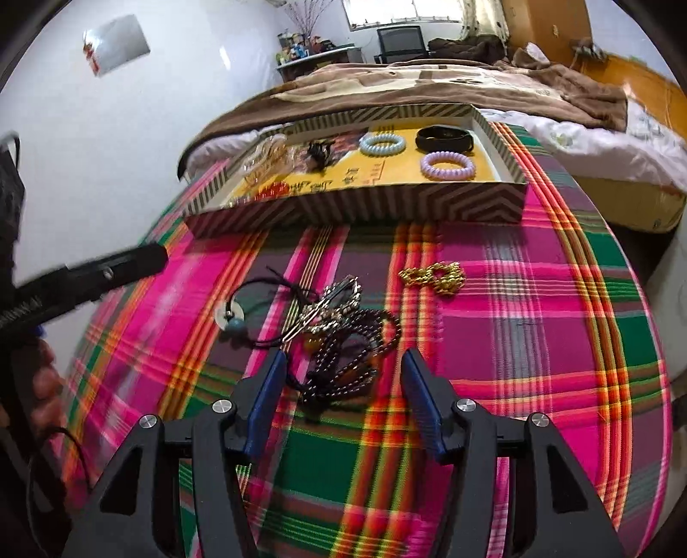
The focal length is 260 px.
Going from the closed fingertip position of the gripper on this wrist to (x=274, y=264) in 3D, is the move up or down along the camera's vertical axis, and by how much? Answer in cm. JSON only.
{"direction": "up", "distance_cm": 5.5}

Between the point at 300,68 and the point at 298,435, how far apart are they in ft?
9.568

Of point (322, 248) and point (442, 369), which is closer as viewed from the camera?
point (442, 369)

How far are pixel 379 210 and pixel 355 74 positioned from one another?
1256 mm

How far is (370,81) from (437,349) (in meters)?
1.108

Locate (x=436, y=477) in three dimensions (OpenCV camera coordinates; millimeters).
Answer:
(41, 82, 88)

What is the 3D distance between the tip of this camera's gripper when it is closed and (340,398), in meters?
0.020

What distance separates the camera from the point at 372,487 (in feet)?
0.302

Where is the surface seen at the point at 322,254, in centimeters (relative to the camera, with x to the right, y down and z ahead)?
(-1.4, -2.4, 19.2)

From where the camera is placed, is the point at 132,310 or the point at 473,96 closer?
the point at 132,310

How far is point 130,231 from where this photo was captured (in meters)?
1.016

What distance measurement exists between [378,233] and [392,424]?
13.3cm

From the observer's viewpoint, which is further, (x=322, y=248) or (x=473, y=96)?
(x=473, y=96)

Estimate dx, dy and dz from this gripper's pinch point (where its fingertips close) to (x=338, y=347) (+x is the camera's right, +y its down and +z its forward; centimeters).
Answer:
(-0.2, -0.6, 0.8)

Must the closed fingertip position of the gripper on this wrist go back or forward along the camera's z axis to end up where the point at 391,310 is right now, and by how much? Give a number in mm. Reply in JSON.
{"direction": "forward", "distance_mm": 19}

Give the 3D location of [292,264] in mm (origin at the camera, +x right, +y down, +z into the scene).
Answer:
(-36, -17, 194)

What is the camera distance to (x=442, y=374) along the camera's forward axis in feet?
0.386

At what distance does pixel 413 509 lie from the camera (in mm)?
81

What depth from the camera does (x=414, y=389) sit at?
0.095 meters

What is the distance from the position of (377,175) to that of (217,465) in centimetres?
25.2

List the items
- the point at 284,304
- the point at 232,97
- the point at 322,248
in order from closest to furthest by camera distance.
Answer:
the point at 284,304 < the point at 322,248 < the point at 232,97

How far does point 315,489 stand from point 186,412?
0.319 feet

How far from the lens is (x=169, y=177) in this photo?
1197 mm

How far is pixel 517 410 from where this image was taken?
0.094 metres

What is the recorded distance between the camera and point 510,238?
0.157 metres

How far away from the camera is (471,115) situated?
0.269 m

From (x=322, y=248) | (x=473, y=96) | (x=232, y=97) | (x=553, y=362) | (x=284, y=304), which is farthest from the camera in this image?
(x=232, y=97)
